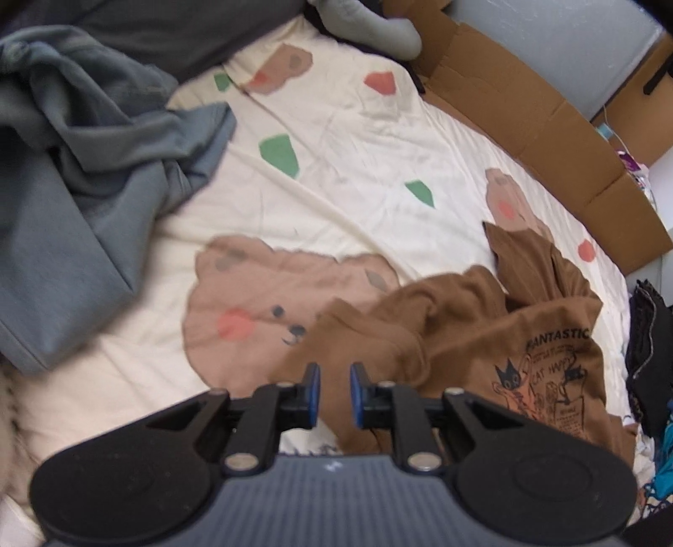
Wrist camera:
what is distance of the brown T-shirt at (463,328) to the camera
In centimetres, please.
32.1cm
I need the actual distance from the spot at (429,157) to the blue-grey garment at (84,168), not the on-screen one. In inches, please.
18.4in
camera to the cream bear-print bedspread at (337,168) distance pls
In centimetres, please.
38.0cm
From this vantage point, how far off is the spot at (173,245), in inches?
11.3in
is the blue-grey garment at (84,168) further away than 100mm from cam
Yep
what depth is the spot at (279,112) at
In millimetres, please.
383mm
